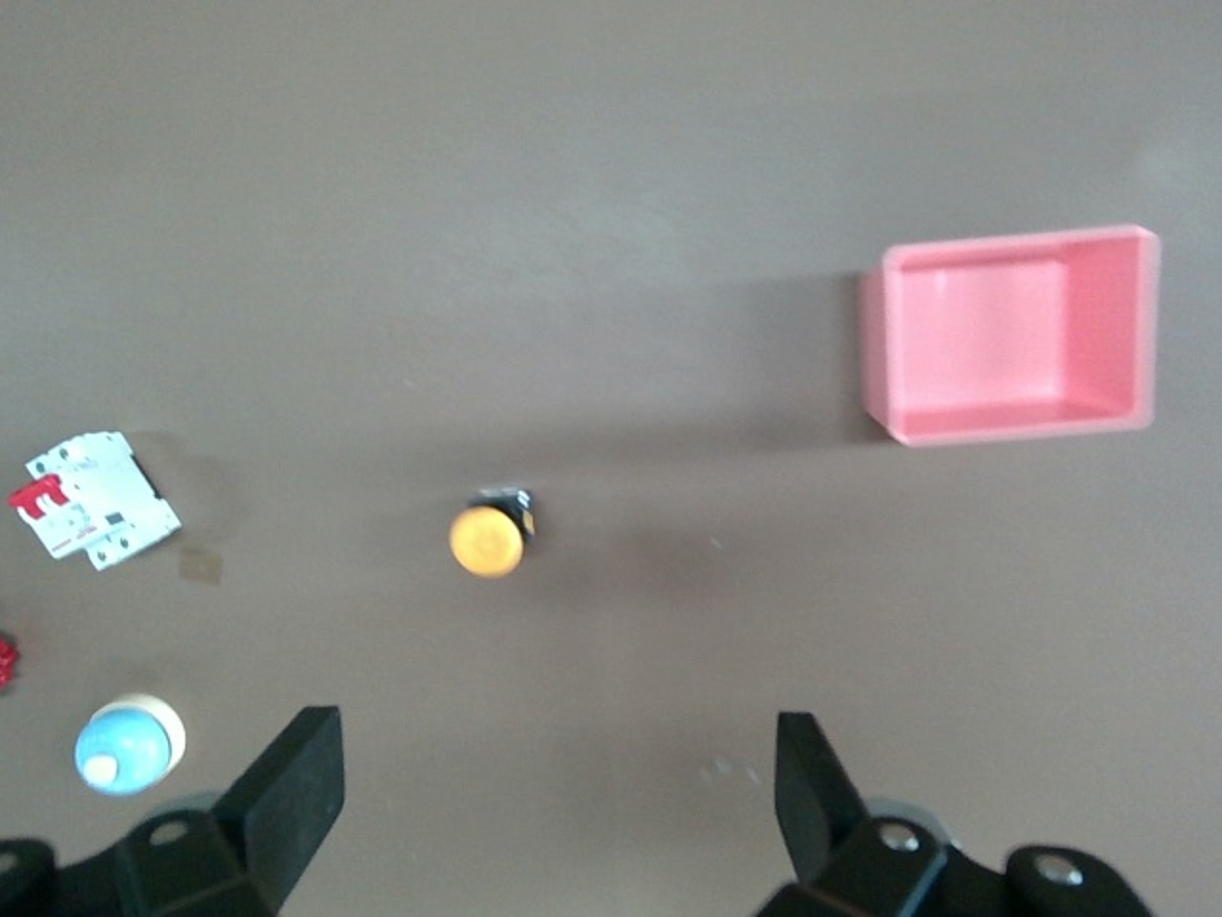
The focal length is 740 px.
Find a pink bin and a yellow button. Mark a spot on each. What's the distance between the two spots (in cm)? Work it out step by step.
Pink bin: at (1007, 335), depth ≈ 47.7 cm
Yellow button: at (485, 539), depth ≈ 42.0 cm
Gap across the image ≈ 35.1 cm
Depth gap = 47.7 - 42.0 = 5.7 cm
Straight-line distance = √(gap across the image² + depth gap²) = √(35.1² + 5.7²) = 35.6 cm
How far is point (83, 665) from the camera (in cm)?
52.0
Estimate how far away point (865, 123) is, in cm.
45.5
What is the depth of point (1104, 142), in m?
0.456
